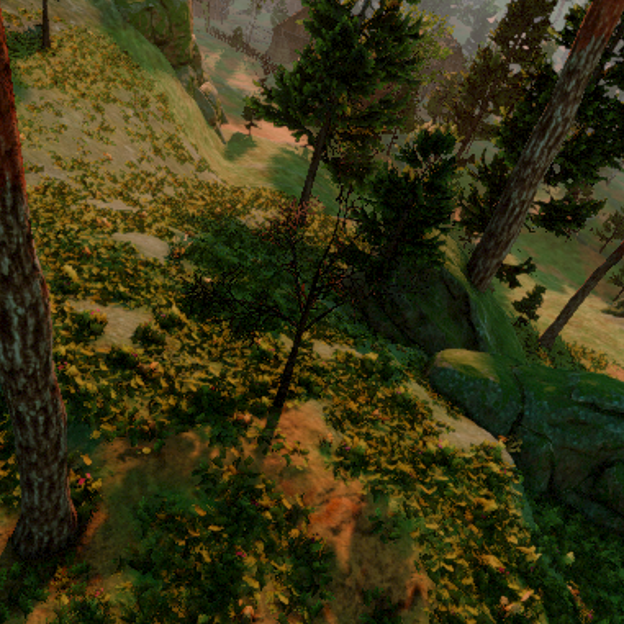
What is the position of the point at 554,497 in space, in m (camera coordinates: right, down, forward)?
(7.70, 5.91, 16.34)

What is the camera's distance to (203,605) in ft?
26.1

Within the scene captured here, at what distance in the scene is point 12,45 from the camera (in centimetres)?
2832

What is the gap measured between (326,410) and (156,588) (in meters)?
5.47

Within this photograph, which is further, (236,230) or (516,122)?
(516,122)

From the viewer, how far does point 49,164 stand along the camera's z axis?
77.8 ft

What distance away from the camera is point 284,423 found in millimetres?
11332

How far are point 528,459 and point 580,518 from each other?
87.2 inches

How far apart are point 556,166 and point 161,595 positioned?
3210 inches

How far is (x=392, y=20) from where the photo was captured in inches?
1091

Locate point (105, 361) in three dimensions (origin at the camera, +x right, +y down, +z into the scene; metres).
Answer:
(-4.34, 1.06, 10.98)

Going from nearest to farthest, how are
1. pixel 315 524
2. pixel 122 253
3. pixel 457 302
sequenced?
pixel 315 524 < pixel 122 253 < pixel 457 302

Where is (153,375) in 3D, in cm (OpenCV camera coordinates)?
(-340, 139, 1113)

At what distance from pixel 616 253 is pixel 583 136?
8.96m

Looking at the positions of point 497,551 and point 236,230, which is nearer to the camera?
point 497,551

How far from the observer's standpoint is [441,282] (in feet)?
78.0

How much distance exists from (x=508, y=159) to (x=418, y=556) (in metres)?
23.3

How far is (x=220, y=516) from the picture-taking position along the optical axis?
9.12 m

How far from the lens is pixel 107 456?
918 cm

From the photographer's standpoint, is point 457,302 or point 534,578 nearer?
point 534,578

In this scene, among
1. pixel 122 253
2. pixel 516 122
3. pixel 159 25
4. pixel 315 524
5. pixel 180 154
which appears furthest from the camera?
pixel 159 25

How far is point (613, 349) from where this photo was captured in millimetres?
37348

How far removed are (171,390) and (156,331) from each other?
1.86 m
